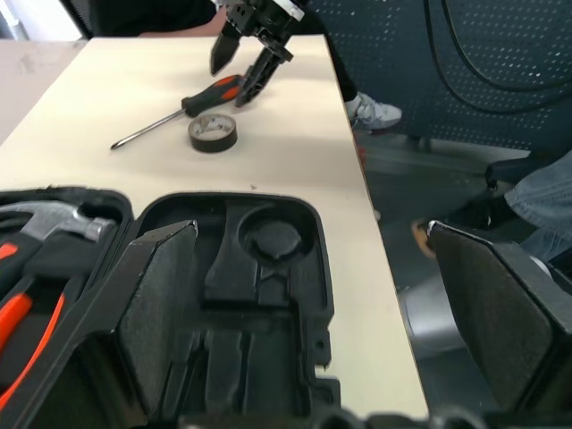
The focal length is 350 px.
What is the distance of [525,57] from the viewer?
98.2 centimetres

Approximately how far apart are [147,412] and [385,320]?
19.4cm

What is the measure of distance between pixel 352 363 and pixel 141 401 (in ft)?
0.567

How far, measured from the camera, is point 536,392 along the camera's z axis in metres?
0.063

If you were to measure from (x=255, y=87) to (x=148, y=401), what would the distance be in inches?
15.32

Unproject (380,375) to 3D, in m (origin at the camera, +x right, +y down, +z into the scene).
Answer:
(0.056, 0.096, 0.211)

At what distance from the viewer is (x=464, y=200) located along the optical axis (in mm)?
1149

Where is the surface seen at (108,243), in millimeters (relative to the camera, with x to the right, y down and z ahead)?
(-128, 19, 251)

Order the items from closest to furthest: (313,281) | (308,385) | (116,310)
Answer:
1. (116,310)
2. (308,385)
3. (313,281)

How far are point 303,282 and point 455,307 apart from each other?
14.5 centimetres

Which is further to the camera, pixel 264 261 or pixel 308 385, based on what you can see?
pixel 264 261

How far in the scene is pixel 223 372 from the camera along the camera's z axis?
0.633 ft

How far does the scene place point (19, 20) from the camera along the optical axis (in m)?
1.006

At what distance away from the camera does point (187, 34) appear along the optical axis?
806 millimetres

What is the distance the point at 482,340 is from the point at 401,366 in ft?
0.503

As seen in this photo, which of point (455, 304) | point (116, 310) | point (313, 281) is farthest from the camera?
point (313, 281)

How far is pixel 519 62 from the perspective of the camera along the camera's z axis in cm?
99.5

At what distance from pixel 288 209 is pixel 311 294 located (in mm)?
77

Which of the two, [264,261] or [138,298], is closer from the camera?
[138,298]

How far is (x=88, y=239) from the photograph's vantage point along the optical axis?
260mm

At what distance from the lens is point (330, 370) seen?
0.698 ft

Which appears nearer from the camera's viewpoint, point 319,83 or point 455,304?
point 455,304

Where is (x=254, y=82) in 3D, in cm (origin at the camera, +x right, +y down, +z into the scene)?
(-3.7, -15.4, 40.3)
